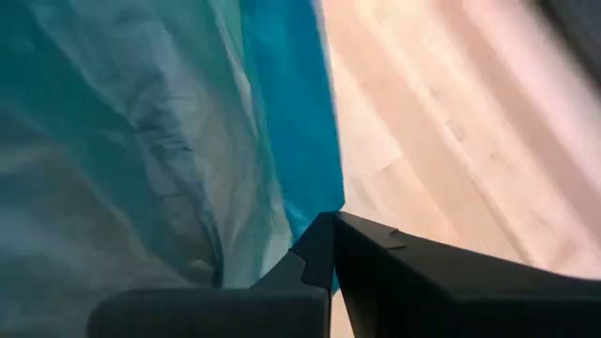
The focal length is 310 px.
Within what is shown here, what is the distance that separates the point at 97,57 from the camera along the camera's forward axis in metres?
0.249

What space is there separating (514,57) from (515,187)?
123mm

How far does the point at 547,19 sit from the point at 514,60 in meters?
0.051

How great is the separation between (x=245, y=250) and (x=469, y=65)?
26.8cm

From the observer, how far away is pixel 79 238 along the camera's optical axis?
9.72 inches

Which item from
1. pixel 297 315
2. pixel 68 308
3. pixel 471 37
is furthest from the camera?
pixel 471 37

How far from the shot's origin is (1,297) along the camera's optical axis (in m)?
0.226

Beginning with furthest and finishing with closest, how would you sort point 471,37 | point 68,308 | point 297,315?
point 471,37 → point 68,308 → point 297,315

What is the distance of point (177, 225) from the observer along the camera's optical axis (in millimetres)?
258

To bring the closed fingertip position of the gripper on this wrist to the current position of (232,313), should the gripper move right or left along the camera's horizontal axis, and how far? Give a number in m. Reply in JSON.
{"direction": "left", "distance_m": 0.019}

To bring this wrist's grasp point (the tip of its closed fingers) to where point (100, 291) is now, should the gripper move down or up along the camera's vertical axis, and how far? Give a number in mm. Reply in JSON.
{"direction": "down", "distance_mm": 80}

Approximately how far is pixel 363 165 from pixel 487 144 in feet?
0.385

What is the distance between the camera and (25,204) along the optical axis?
0.237 m

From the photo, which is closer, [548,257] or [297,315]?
[297,315]

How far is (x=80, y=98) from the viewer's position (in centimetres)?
25.0

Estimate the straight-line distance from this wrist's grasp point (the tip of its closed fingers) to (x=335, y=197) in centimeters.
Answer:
16.2

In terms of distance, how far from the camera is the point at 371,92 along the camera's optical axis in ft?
0.927

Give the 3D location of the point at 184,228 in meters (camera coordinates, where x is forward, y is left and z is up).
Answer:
(0.258, 0.100, -0.050)

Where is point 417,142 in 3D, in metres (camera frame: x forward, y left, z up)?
(0.279, -0.107, 0.026)

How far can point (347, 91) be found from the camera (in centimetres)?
28.3

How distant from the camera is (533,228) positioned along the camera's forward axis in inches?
10.72

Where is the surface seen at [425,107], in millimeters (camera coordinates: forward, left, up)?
(282, -116, 59)

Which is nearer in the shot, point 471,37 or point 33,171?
point 33,171

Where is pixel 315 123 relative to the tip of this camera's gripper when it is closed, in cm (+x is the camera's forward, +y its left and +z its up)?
(16.2, -0.2, 6.0)

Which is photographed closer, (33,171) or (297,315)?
(297,315)

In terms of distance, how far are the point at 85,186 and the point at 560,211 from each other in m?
0.418

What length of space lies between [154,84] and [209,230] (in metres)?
0.133
